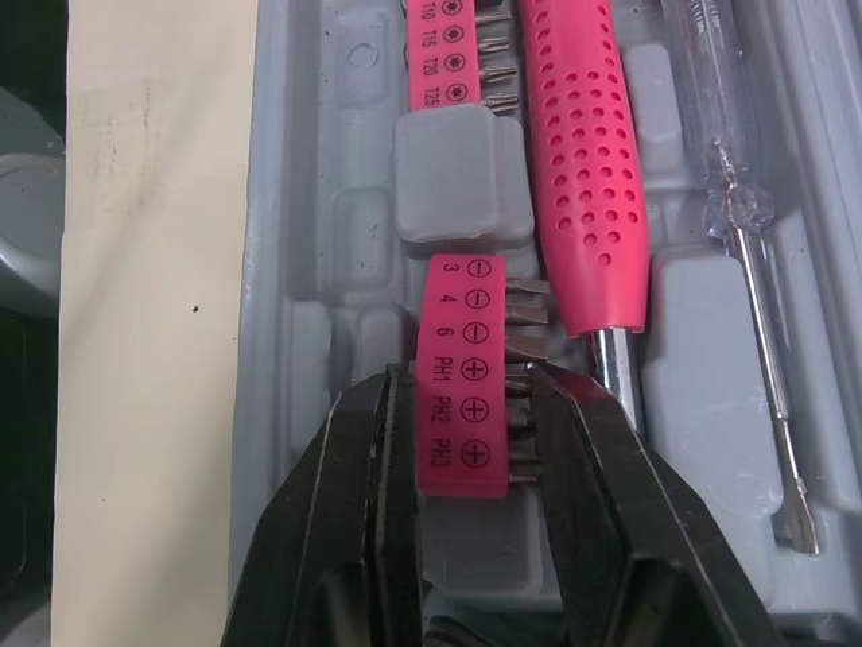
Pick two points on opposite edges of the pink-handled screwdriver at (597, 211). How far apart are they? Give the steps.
Actual span ≈ 2.1 cm
Opposite edges: (539, 220), (646, 204)
Span in the image = √((646 − 539)² + (220 − 204)²) = 108 px
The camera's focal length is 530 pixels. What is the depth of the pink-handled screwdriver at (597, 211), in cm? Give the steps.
Distance = focal length × actual span / span in the image = 530 × 2.1 / 108 = 10.3 cm
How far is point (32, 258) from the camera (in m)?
0.139
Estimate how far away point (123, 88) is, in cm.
15.3
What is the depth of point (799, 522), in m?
0.093
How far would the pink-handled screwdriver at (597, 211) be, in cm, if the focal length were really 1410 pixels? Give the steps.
Distance = focal length × actual span / span in the image = 1410 × 2.1 / 108 = 27.4 cm
